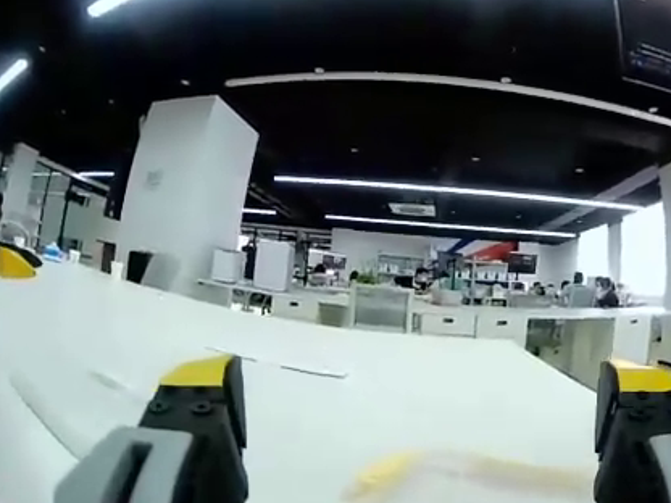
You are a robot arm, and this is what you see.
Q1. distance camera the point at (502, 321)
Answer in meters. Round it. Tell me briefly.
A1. The estimated depth of the point at (502, 321) from the camera is 2.30 m.

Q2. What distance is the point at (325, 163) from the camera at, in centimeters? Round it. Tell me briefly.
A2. Measured from the camera, the point at (325, 163) is 495 cm away.

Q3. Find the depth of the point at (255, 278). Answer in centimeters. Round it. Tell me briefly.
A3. The distance from the camera to the point at (255, 278) is 289 cm.

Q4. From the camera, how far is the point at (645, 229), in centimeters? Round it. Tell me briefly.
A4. The distance from the camera to the point at (645, 229) is 370 cm.

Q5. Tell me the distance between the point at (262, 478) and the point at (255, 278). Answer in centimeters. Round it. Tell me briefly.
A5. The distance from the point at (262, 478) to the point at (255, 278) is 271 cm.

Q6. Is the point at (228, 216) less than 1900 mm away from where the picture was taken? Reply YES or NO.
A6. NO

